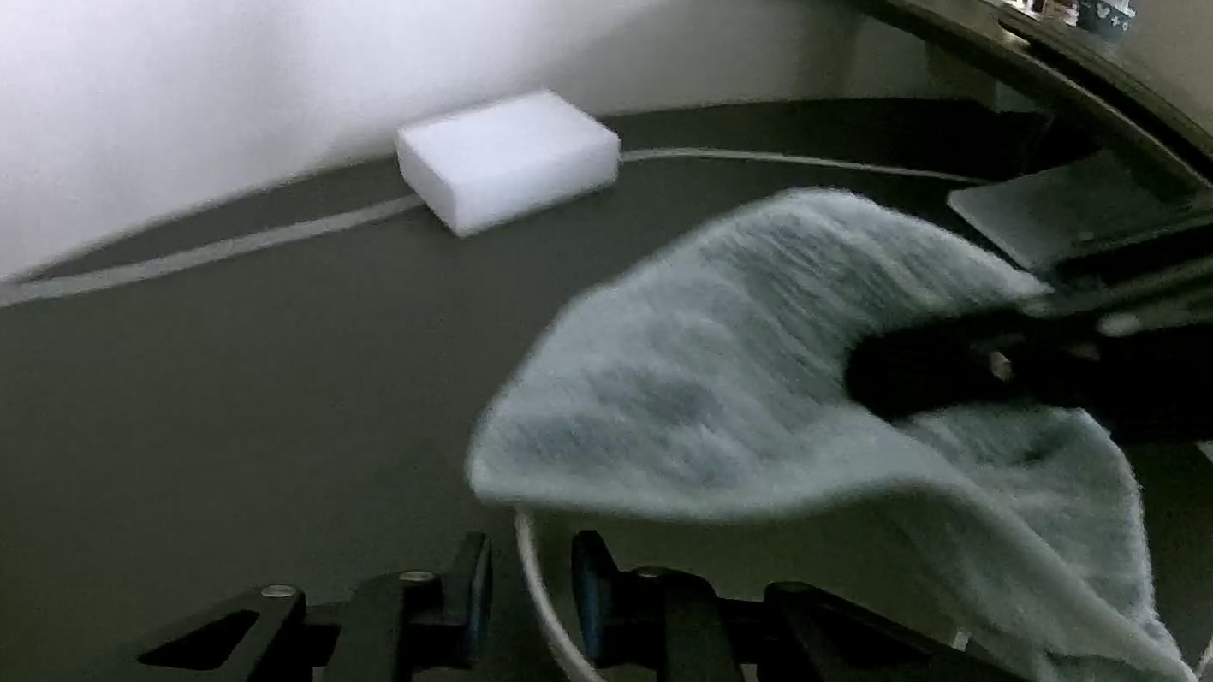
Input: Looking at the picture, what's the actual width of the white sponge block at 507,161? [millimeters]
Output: 115 millimeters.
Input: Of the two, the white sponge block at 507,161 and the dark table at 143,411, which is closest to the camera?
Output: The dark table.
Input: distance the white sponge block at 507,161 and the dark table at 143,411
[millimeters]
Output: 209 millimeters.
